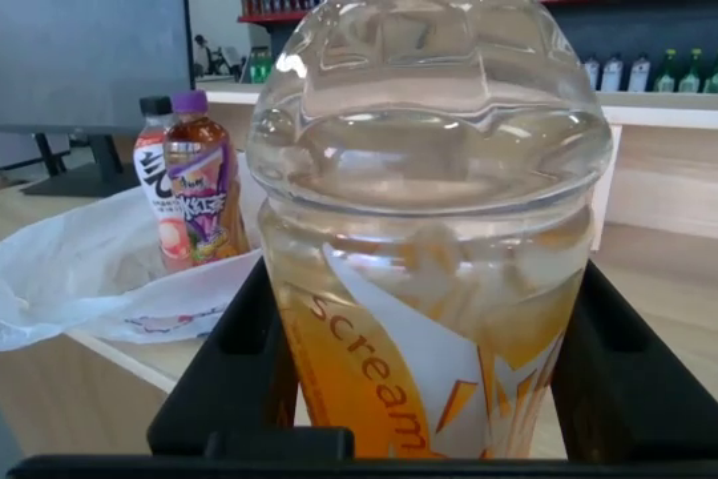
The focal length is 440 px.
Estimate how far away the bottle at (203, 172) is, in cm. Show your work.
Actual span ≈ 16.4 cm
Edge pixels: (182, 93), (226, 257)
Span in pixels = √((226 − 182)² + (257 − 93)²) = 170 px
Depth = focal length × actual span ÷ span in pixels = 440 × 16.4 ÷ 170 = 42.4 cm
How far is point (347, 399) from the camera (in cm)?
8.7
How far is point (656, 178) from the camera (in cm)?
59.9
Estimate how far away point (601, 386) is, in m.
0.075
